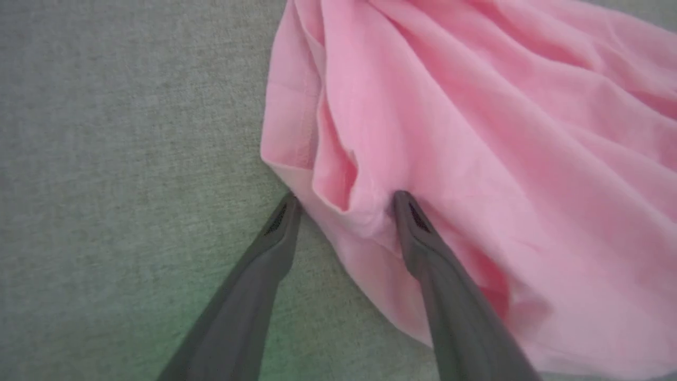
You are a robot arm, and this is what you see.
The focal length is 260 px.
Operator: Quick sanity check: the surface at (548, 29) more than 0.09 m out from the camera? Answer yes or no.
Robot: Yes.
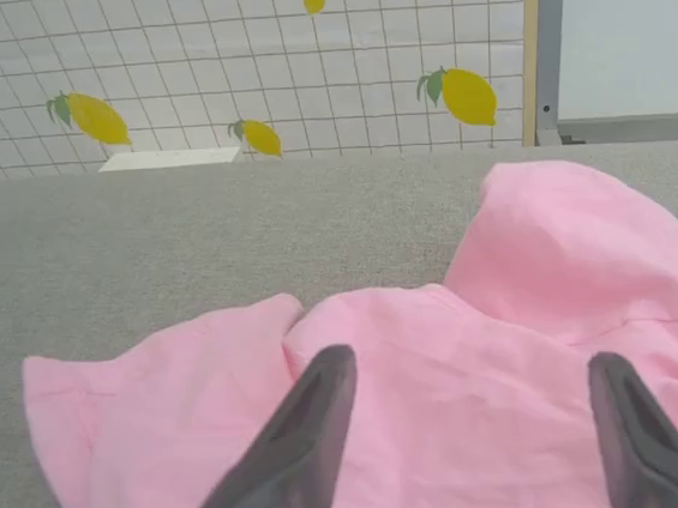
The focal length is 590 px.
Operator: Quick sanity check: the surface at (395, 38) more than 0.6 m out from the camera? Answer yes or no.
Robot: Yes.
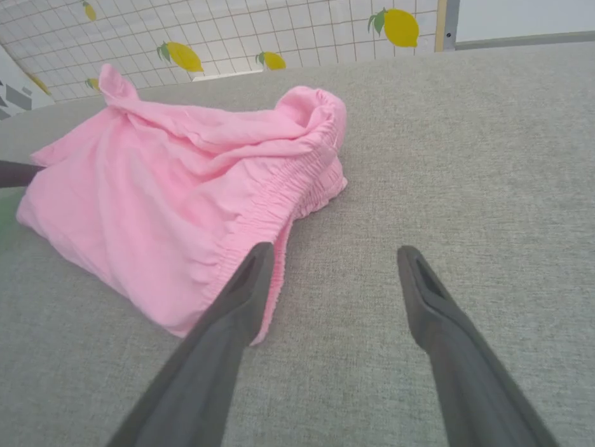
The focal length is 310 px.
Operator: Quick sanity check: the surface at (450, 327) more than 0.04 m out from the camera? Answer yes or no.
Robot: Yes.
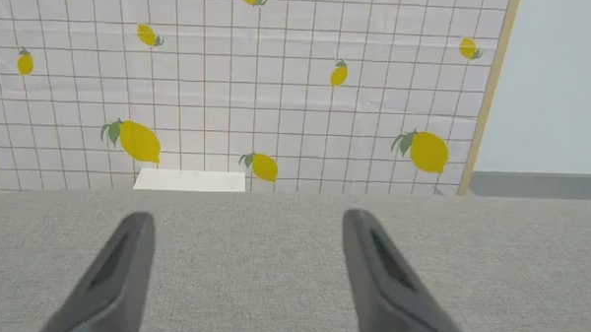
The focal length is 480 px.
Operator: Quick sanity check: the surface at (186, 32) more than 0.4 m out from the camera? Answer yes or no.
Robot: Yes.
